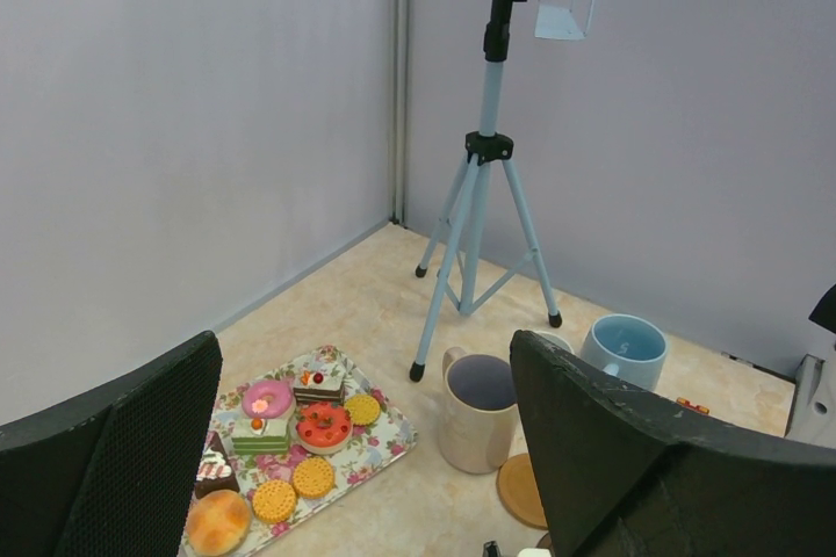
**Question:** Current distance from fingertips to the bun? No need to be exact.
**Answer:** roughly 45 cm

